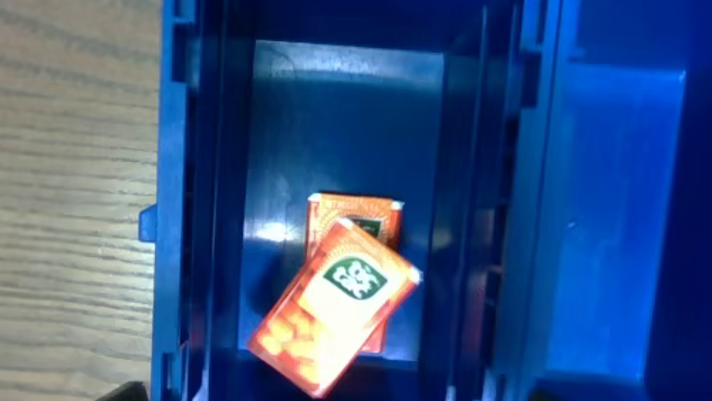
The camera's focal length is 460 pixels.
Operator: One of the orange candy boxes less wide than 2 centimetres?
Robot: No.
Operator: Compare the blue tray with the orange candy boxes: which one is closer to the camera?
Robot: The blue tray.
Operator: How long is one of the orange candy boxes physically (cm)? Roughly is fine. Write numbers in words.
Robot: Six centimetres.
